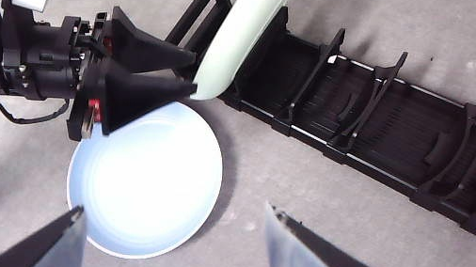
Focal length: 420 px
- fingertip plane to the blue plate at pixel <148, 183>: 35.4 cm
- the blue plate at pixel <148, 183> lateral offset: Left: 4.2 cm
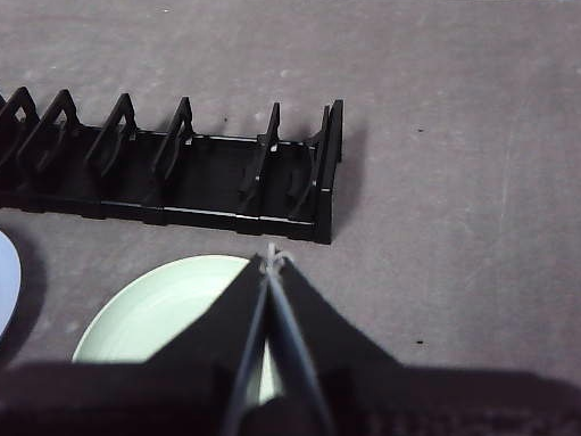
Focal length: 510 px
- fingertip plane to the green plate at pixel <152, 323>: 25.0 cm
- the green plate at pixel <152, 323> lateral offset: Left: 10.4 cm
